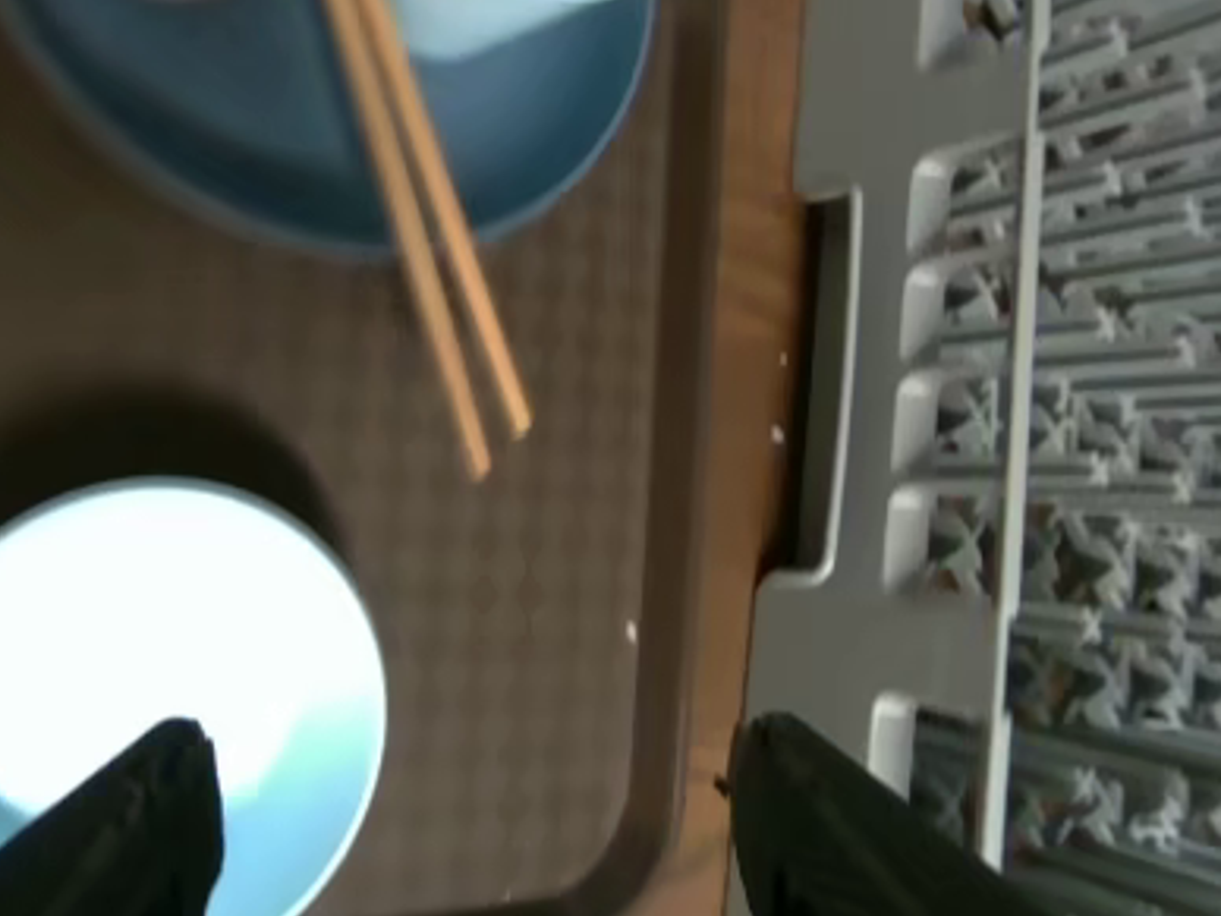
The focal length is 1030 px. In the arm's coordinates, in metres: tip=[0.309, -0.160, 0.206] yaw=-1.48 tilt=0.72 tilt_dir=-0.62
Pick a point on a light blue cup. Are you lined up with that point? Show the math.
Light blue cup: pixel (155, 605)
Going straight down, the gripper lands at: (90, 578)
Error right in the picture ≈ 0.018 m
Error up in the picture ≈ -0.009 m
Picture right, in the arm's axes = (cos(yaw), sin(yaw)) = (cos(-1.48), sin(-1.48)) = (0.091, -0.996)
Picture up, in the arm's axes = (-sin(yaw), cos(yaw)) = (0.996, 0.091)
Move = error right × picture right + error up × picture up = 0.018 × (0.091, -0.996) + (-0.009) × (0.996, 0.091) = (-0.007, -0.019) m
Goal = tip + move = (0.309, -0.160) + (-0.007, -0.019) = (0.302, -0.179) m
Distance to move = √((-0.007)² + (-0.019)²) = 0.02025 m
Lined up (within 0.02 m)? 0.02025 ≥ 0.02, so no
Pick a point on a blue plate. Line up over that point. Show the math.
Blue plate: pixel (196, 80)
Going straight down, the gripper lands at: (90, 578)
Error right in the picture ≈ 0.027 m
Error up in the picture ≈ 0.142 m
Picture right, in the arm's axes = (cos(yaw), sin(yaw)) = (cos(-1.48), sin(-1.48)) = (0.091, -0.996)
Picture up, in the arm's axes = (-sin(yaw), cos(yaw)) = (0.996, 0.091)
Move = error right × picture right + error up × picture up = 0.027 × (0.091, -0.996) + 0.142 × (0.996, 0.091) = (0.144, -0.014) m
Goal = tip + move = (0.309, -0.160) + (0.144, -0.014) = (0.453, -0.174) m
Distance to move = √(0.144² + (-0.014)²) = 0.145 m
Lined up already (within 0.02 m)? 0.145 ≥ 0.02, so no
